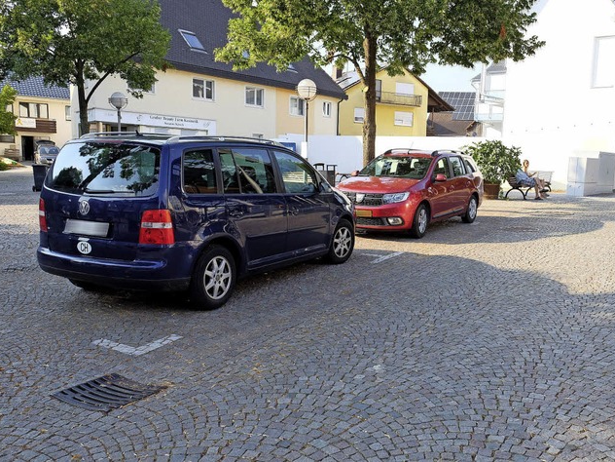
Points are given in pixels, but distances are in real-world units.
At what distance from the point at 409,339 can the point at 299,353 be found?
105 centimetres

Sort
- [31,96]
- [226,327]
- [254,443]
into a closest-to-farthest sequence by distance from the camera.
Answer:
[254,443], [226,327], [31,96]

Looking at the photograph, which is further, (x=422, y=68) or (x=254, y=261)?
(x=422, y=68)

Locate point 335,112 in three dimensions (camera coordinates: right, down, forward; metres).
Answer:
(2.18, -9.27, 46.44)

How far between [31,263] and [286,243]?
3.73 meters

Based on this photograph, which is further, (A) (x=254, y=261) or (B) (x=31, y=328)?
(A) (x=254, y=261)

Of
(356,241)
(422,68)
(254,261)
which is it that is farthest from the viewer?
(422,68)

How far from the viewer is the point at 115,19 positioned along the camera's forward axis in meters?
20.6

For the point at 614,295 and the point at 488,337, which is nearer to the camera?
the point at 488,337

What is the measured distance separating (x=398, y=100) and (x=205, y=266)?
51.5 m

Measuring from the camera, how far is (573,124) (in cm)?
2750

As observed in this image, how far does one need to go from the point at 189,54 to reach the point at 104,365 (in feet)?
108

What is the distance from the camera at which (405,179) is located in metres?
11.6

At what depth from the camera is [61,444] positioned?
3.36m

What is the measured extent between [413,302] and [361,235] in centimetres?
531

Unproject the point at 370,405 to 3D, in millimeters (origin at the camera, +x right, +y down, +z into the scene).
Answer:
(413, 1150, 3897)

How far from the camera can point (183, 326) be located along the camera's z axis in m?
5.61

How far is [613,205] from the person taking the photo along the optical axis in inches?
781

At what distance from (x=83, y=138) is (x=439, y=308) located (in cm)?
416

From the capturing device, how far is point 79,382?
4259 millimetres

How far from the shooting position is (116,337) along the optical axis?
5239 mm

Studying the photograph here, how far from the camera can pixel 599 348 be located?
5.12 meters

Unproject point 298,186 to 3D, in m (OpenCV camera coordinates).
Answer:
(-0.12, -0.57, 7.63)
